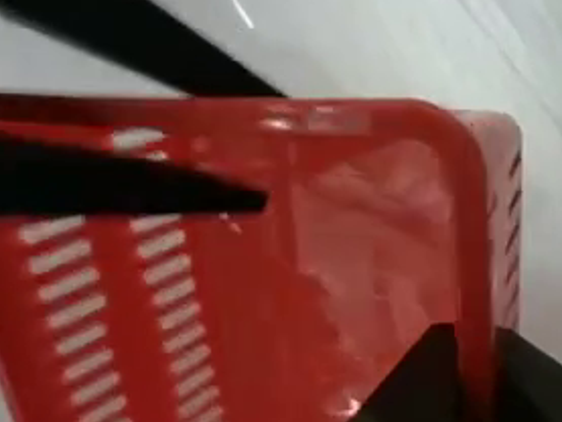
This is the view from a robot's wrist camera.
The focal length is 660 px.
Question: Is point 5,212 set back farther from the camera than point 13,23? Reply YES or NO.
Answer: NO

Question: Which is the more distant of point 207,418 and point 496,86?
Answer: point 496,86

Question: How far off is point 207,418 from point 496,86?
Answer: roughly 0.187 m

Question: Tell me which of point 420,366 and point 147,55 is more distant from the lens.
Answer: point 147,55

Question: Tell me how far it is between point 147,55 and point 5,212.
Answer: roughly 0.030 m

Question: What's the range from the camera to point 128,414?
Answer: roughly 0.170 m

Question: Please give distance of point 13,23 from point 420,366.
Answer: roughly 0.412 m

